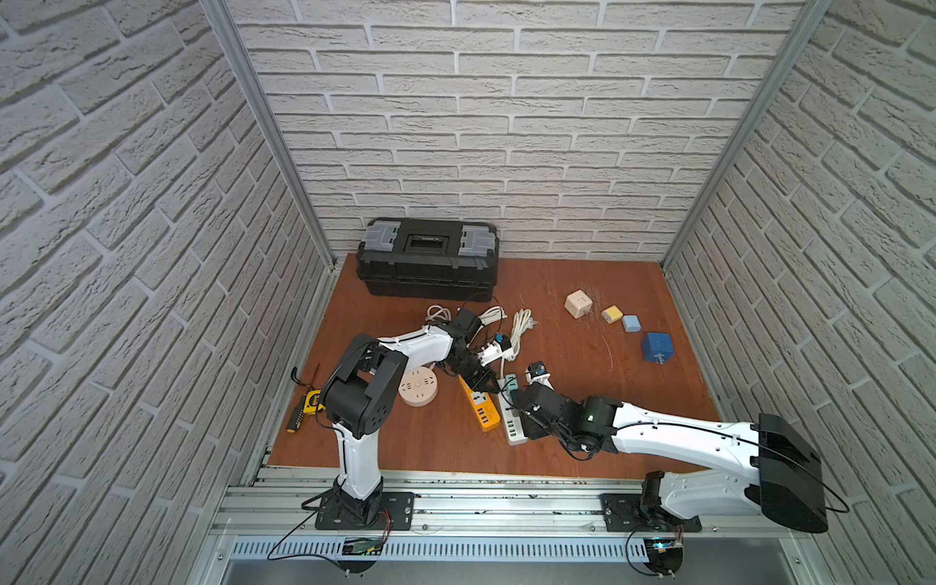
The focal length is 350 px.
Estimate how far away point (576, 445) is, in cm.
57.0
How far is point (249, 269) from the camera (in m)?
0.835
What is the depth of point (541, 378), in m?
0.732
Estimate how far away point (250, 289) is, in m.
0.839
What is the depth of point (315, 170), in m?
1.006
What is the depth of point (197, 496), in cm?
69.6
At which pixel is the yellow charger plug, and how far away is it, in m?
(611, 315), 1.073 m
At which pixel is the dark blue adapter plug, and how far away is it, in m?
(657, 348), 0.963 m
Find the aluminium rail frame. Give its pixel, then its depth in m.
(473, 526), 0.747 m
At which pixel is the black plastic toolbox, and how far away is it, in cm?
(423, 260), 99.8 cm
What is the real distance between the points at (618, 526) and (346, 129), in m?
1.130
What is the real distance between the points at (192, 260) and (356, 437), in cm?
47.6
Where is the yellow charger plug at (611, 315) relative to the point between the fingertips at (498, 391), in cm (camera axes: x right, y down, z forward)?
35.1, -18.4, 17.9
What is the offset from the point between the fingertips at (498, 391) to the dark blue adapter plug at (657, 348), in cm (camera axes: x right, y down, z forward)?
43.6, -10.0, 6.9
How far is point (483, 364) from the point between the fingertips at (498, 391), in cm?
10.5
